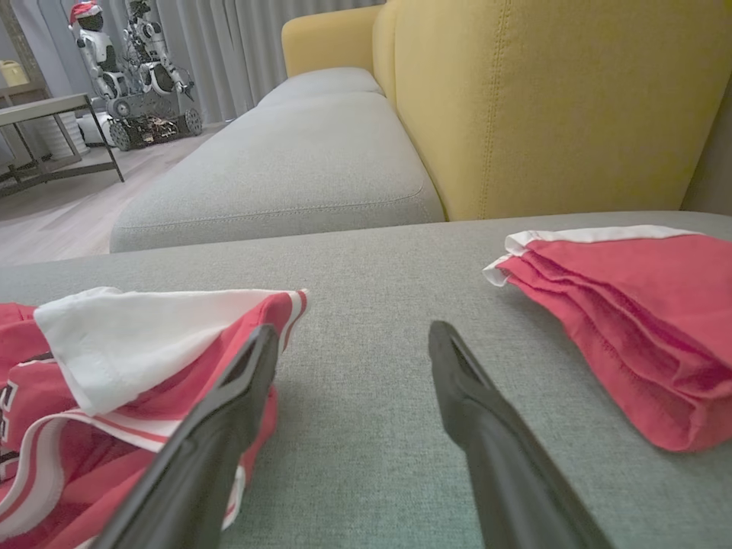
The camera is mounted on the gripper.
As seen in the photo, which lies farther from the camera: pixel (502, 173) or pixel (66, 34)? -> The more distant is pixel (66, 34).
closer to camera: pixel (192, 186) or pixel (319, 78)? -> That's pixel (192, 186).
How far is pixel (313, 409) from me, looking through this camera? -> Pixel (313, 409) sits about 19.0 cm away.
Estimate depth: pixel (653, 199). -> It's roughly 52.3 cm from the lens.
